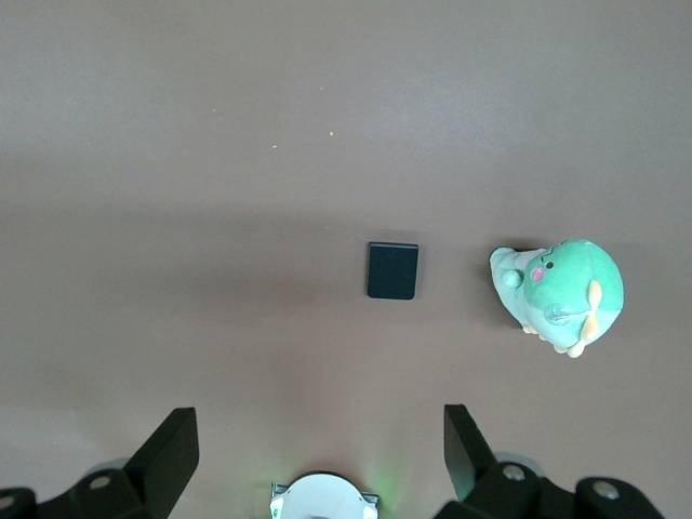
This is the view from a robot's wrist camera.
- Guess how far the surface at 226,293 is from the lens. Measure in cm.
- From the lens, the surface at 226,293 is about 65.1 centimeters away.
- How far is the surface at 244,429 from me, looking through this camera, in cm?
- The surface at 244,429 appears at a camera distance of 70.9 centimeters.
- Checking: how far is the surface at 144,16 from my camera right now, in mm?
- From the viewpoint of this photo, the surface at 144,16 is 561 millimeters away.
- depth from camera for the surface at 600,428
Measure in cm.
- In camera coordinates, the surface at 600,428 has a depth of 66.8 centimeters.
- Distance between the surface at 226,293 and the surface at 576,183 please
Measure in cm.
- The distance of the surface at 226,293 from the surface at 576,183 is about 53.7 centimeters.
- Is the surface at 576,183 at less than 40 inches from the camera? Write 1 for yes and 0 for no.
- 1
